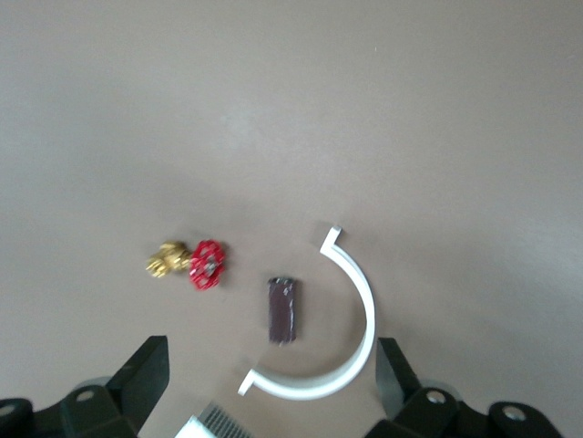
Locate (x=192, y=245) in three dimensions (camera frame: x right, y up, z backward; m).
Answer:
(-0.113, -0.025, -0.391)

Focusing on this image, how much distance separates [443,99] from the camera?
32.4 cm

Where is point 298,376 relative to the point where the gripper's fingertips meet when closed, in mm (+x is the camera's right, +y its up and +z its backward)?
(14, -102, -213)

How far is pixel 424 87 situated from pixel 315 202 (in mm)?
148

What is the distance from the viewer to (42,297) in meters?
0.443

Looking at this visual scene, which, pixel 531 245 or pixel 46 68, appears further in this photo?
pixel 46 68

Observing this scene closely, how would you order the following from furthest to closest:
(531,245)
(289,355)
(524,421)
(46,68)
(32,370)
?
(32,370), (46,68), (289,355), (531,245), (524,421)

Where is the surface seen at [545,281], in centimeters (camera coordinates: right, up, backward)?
(22.7, -5.3, -31.7)

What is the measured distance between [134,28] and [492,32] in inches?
14.29

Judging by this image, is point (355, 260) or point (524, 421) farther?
point (355, 260)

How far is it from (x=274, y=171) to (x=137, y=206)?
0.551ft

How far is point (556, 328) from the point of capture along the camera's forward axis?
1.045 ft

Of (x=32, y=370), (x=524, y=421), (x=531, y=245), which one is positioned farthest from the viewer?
(x=32, y=370)

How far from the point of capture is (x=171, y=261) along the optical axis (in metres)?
0.365

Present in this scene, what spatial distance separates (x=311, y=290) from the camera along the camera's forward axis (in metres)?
0.366

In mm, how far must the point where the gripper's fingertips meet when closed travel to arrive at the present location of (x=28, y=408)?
92

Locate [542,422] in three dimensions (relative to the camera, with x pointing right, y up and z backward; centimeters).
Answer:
(6.5, -5.3, -9.3)

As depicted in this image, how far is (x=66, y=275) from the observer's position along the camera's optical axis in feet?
1.417

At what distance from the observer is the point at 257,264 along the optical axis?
37.7cm

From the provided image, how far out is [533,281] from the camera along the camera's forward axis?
0.319 metres

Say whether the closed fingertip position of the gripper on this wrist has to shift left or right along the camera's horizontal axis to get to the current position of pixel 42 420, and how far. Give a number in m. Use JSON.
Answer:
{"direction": "left", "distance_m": 0.062}

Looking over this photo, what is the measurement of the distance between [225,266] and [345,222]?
0.139 meters

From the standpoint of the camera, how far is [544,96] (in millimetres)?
306

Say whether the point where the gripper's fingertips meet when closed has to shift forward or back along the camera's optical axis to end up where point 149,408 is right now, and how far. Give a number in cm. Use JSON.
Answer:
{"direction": "back", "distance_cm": 3.1}

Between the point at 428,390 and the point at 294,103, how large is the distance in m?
0.302

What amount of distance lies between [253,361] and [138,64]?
0.352 metres
